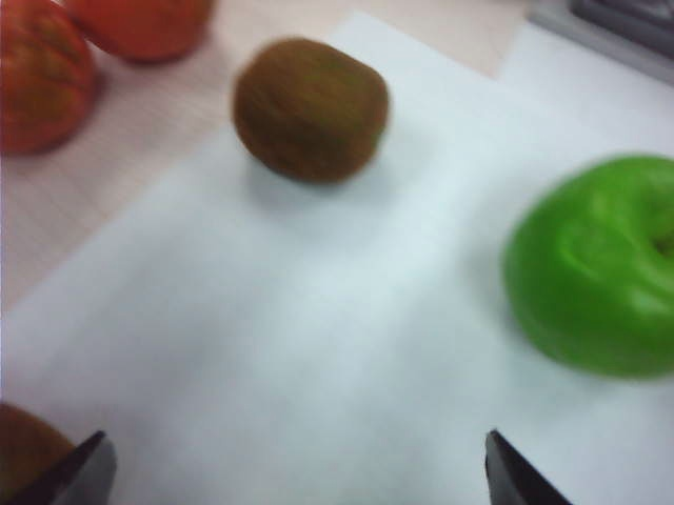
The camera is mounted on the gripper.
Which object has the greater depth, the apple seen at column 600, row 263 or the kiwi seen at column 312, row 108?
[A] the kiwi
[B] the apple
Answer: A
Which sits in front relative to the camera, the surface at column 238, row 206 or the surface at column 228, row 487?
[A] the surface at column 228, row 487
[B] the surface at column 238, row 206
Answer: A
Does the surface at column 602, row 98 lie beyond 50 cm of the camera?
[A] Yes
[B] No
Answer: B
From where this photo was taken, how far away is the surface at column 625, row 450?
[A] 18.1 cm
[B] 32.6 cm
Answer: A
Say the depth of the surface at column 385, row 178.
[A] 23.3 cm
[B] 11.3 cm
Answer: A
